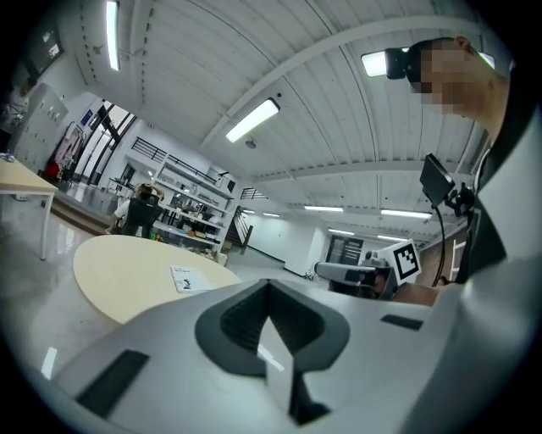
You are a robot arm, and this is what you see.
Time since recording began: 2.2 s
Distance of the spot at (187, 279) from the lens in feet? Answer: 1.9
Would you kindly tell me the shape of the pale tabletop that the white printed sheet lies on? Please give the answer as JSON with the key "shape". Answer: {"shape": "round"}
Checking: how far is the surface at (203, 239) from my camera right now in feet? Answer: 9.0
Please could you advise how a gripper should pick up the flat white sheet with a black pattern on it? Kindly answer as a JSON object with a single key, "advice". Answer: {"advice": "Approach slowly, take it gently by an edge, and avoid creasing it or covering the printed pattern."}
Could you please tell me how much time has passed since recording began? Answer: 2.2 seconds have passed since recording began.
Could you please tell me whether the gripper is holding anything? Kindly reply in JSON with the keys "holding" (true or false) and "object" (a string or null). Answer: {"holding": false, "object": null}
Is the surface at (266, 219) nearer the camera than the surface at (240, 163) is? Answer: No
